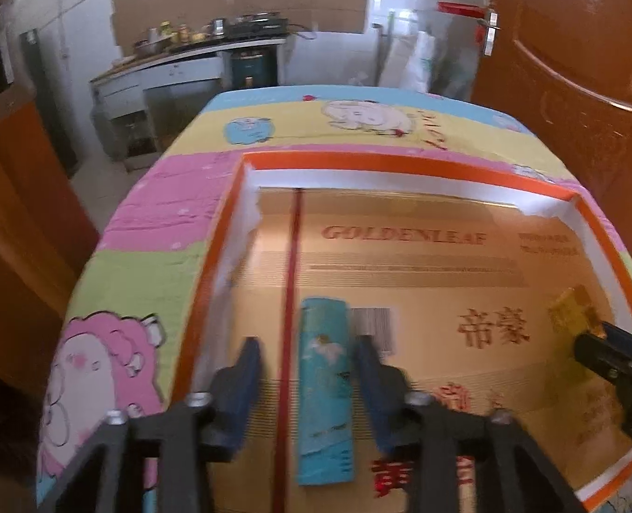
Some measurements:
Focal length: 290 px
(1) Along the optical axis, what's the offset from the spot at pixel (x=151, y=388) to the spot at pixel (x=167, y=249) (cm)? Answer in a sentence.
Solution: Along the depth axis, the spot at pixel (x=167, y=249) lies beyond the spot at pixel (x=151, y=388) by 5.7 cm.
(2) Along the optical axis, what's the offset from the spot at pixel (x=292, y=436) to the spot at pixel (x=248, y=75) (cm)? Answer in a sentence.
Solution: Along the depth axis, the spot at pixel (x=248, y=75) lies beyond the spot at pixel (x=292, y=436) by 126.4 cm.
(3) Along the optical axis, what's the offset from the spot at pixel (x=459, y=418) to the spot at pixel (x=297, y=324) (cm)? Answer in a sentence.
Solution: Along the depth axis, the spot at pixel (x=297, y=324) lies beyond the spot at pixel (x=459, y=418) by 6.5 cm.
(4) What's the depth to the spot at pixel (x=518, y=375) (cm)? Answer in a sentence.
Solution: In this image, the depth of the spot at pixel (x=518, y=375) is roughly 11.3 cm.
(5) distance the spot at pixel (x=459, y=418) and the spot at pixel (x=518, y=375)
Report lengths in cm. Answer in a sentence.
Solution: distance from the spot at pixel (x=459, y=418) to the spot at pixel (x=518, y=375) is roughly 8.0 cm
(6) how far apart the spot at pixel (x=292, y=436) and the spot at pixel (x=167, y=249)
Report lengths in cm. Answer in a sentence.
Solution: The distance of the spot at pixel (x=292, y=436) from the spot at pixel (x=167, y=249) is about 13.6 cm.
